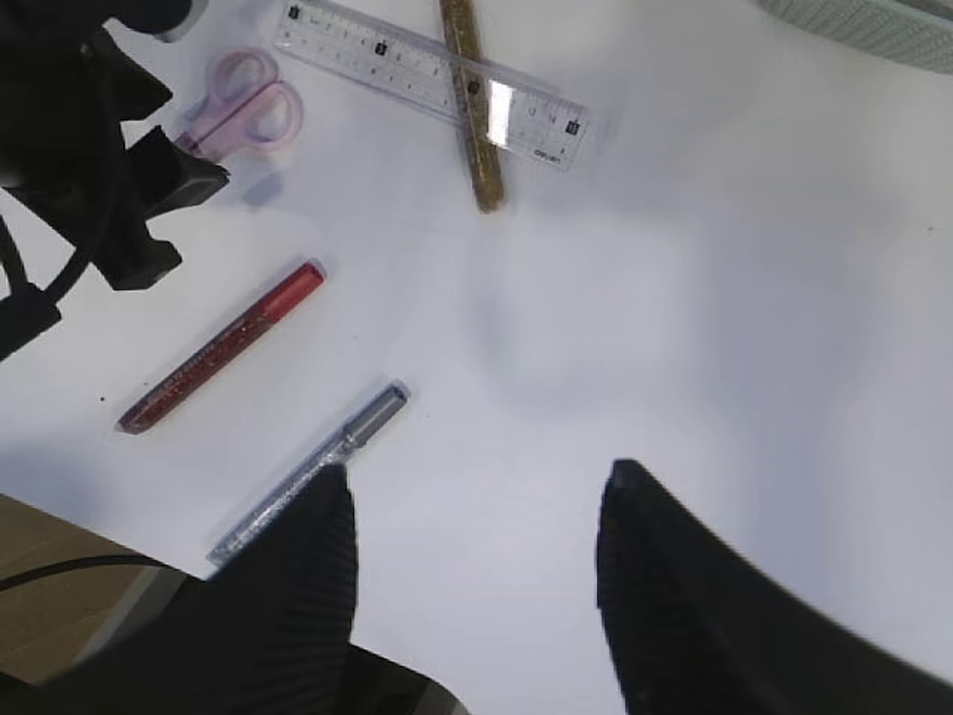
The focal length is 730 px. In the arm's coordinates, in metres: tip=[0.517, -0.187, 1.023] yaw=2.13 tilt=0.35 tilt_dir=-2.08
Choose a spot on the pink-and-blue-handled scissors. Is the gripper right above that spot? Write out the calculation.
Pink-and-blue-handled scissors: at (246, 93)
Spot straight below the gripper: (546, 324)
Offset right in the image ~ -0.149 m
Offset up in the image ~ 0.110 m
Image right, in the arm's axes = (cos(yaw), sin(yaw)) = (cos(2.13), sin(2.13)) = (-0.531, 0.848)
Image up, in the arm's axes = (-sin(yaw), cos(yaw)) = (-0.848, -0.531)
Move = offset right * image right + offset up * image up = -0.149 * (-0.531, 0.848) + 0.110 * (-0.848, -0.531) = (-0.014, -0.185) m
Goal = tip + move = (0.517, -0.187) + (-0.014, -0.185) = (0.503, -0.372) m
Length of the move = sqrt((-0.014)**2 + (-0.185)**2) = 0.186 m
Lined up (within 0.02 m)? 0.186 >= 0.02, so no
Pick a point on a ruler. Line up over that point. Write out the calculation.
Ruler: at (530, 122)
Spot straight below the gripper: (546, 324)
Offset right in the image ~ -0.009 m
Offset up in the image ~ 0.092 m
Image right, in the arm's axes = (cos(yaw), sin(yaw)) = (cos(2.13), sin(2.13)) = (-0.531, 0.848)
Image up, in the arm's axes = (-sin(yaw), cos(yaw)) = (-0.848, -0.531)
Move = offset right * image right + offset up * image up = -0.009 * (-0.531, 0.848) + 0.092 * (-0.848, -0.531) = (-0.073, -0.056) m
Goal = tip + move = (0.517, -0.187) + (-0.073, -0.056) = (0.444, -0.243) m
Length of the move = sqrt((-0.073)**2 + (-0.056)**2) = 0.092 m
Lined up before the move (within 0.02 m)? 0.092 >= 0.02, so no
